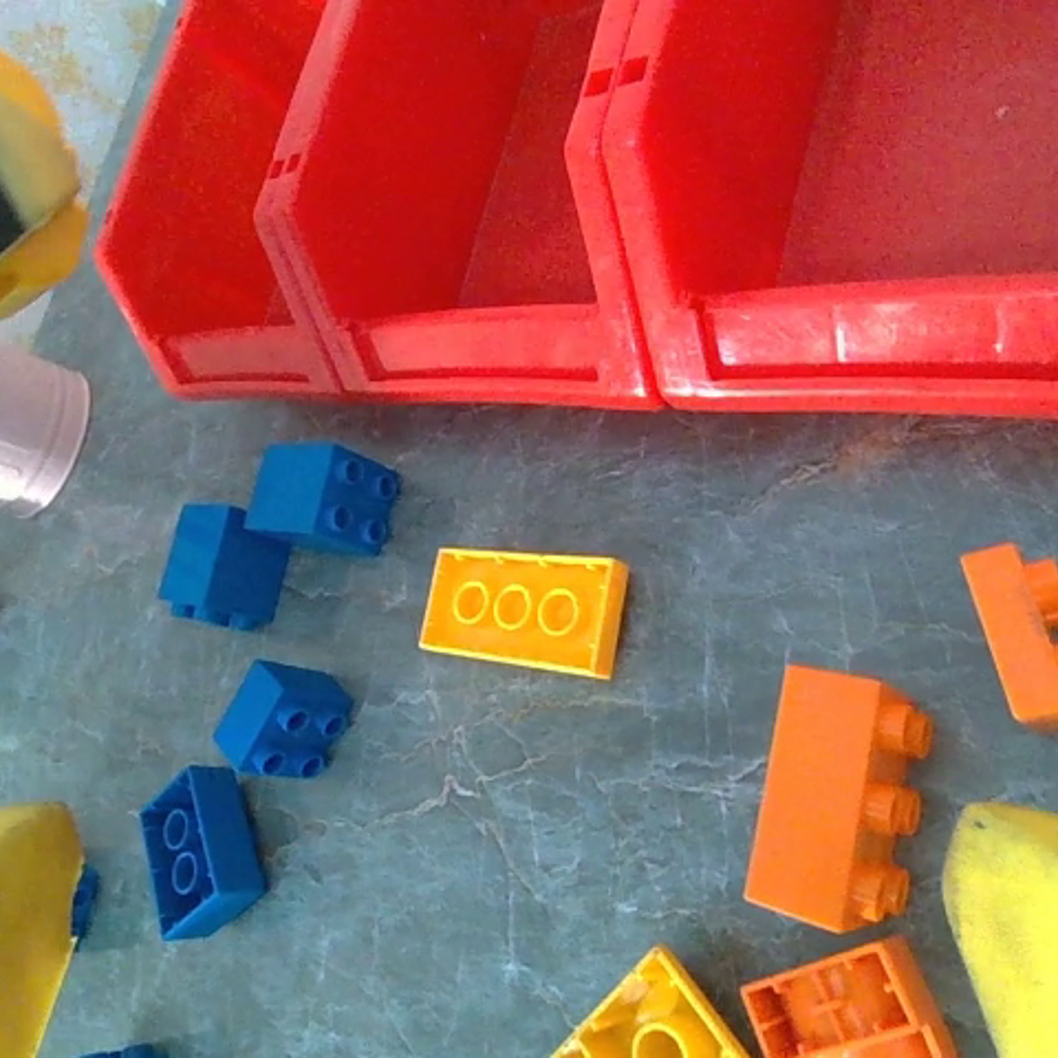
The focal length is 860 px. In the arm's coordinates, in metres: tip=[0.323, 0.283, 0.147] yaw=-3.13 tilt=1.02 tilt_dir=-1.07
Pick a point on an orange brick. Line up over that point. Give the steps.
Orange brick: at (838, 794)
Going straight down, the gripper lands at: (819, 859)
Offset right in the picture ≈ 0.005 m
Offset up in the picture ≈ 0.012 m
Picture right, in the arm's axes = (cos(yaw), sin(yaw)) = (cos(-3.13), sin(-3.13)) = (-1.000, -0.012)
Picture up, in the arm's axes = (-sin(yaw), cos(yaw)) = (0.012, -1.000)
Move = offset right · picture right + offset up · picture up = 0.005 · (-1.000, -0.012) + 0.012 · (0.012, -1.000) = (-0.005, -0.012) m
Target = tip + move = (0.323, 0.283) + (-0.005, -0.012) = (0.318, 0.271) m
Distance to move = √((-0.005)² + (-0.012)²) = 0.013 m
Lined up to begin with (within 0.02 m)? 0.013 < 0.02, so yes
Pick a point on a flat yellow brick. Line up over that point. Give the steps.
Flat yellow brick: at (525, 609)
Going straight down, the gripper lands at: (819, 859)
Offset right in the picture ≈ -0.082 m
Offset up in the picture ≈ 0.069 m
Picture right, in the arm's axes = (cos(yaw), sin(yaw)) = (cos(-3.13), sin(-3.13)) = (-1.000, -0.012)
Picture up, in the arm's axes = (-sin(yaw), cos(yaw)) = (0.012, -1.000)
Move = offset right · picture right + offset up · picture up = -0.082 · (-1.000, -0.012) + 0.069 · (0.012, -1.000) = (0.083, -0.068) m
Target = tip + move = (0.323, 0.283) + (0.083, -0.068) = (0.406, 0.215) m
Distance to move = √(0.083² + (-0.068)²) = 0.107 m
Lined up to begin with (within 0.02 m)? 0.107 ≥ 0.02, so no
